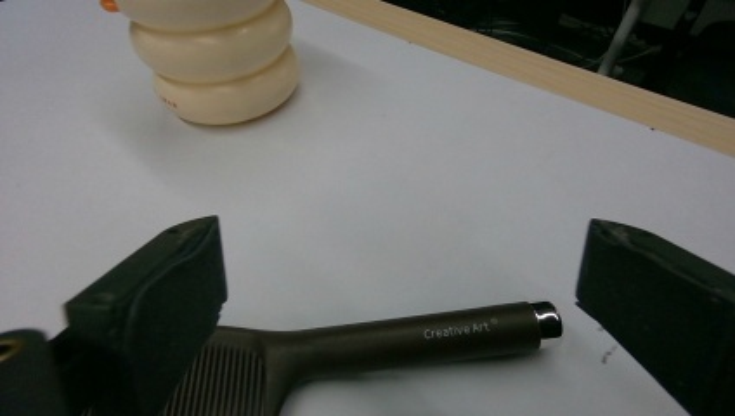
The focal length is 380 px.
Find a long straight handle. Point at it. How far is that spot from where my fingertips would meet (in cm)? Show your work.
Where the fingertips would meet: at (396, 236), depth ≈ 11.2 cm
Long straight handle: at (512, 328), depth ≈ 14.2 cm
Forward = object depth − fingertip depth = 14.2 − 11.2 = 3.0 cm
Right of the fingertips ≈ 4.6 cm
Down from the fingertips ≈ 3.7 cm
Total distance = √(forward² + right² + down²) = √(3.0² + 4.6² + 3.7²) = 6.6 cm
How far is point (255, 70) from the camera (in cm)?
23.7
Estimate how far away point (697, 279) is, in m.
0.065
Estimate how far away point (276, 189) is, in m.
0.219
